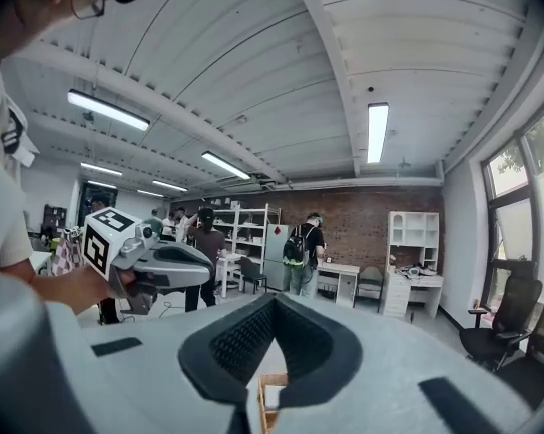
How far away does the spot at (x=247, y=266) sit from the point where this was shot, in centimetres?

279.5

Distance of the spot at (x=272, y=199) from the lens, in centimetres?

441.8

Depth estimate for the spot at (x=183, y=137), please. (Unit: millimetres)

2451

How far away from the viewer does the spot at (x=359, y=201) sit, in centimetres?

311.7

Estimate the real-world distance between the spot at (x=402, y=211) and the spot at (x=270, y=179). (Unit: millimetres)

3224

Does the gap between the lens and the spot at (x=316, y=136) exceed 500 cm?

No.

